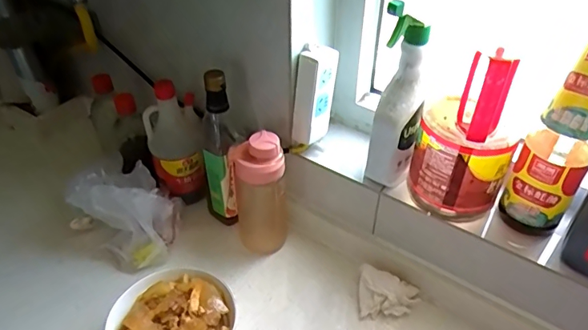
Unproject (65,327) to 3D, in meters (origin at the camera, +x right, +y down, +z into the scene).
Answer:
(-0.318, 0.227, 0.627)

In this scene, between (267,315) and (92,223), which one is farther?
(92,223)

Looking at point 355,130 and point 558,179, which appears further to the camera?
point 355,130

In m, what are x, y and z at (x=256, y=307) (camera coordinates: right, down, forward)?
(-0.052, 0.200, 0.632)

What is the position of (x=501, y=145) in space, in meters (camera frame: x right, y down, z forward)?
(0.226, -0.021, 0.491)

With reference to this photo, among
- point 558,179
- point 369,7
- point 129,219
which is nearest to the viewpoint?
point 558,179

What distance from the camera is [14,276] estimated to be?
0.686 m

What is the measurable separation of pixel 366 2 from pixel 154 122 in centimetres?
36.5

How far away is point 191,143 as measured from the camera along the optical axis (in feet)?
2.375

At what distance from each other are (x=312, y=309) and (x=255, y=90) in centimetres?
32.6

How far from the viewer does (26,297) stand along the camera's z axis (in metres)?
0.670

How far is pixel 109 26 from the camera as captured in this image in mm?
741

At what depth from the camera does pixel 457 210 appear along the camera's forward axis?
1.809ft

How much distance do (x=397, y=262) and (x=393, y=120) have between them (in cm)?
21.7

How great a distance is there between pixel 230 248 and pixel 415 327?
29.5 centimetres

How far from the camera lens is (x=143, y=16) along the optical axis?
2.556 feet

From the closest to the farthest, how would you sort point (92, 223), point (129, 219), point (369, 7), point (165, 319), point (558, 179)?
1. point (558, 179)
2. point (165, 319)
3. point (369, 7)
4. point (129, 219)
5. point (92, 223)

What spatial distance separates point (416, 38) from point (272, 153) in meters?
0.226

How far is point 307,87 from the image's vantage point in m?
0.595

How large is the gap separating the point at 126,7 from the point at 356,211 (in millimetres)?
505

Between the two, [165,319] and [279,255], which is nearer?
[165,319]

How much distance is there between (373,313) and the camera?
0.616 metres

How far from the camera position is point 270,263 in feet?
2.274
